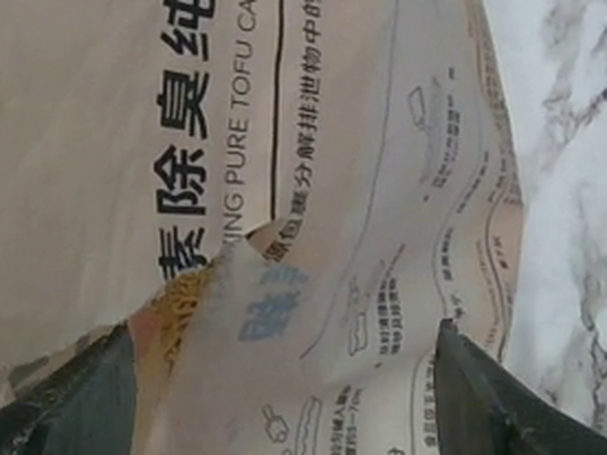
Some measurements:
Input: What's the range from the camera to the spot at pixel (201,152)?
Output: About 15.1 cm
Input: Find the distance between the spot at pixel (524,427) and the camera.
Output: About 10.0 cm
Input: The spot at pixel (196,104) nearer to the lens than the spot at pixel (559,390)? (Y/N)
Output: Y
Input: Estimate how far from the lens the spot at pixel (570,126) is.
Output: About 34.1 cm
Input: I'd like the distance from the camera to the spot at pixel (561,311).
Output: About 32.8 cm
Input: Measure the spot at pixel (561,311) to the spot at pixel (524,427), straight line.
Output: About 24.0 cm
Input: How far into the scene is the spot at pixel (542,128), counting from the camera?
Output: About 34.0 cm
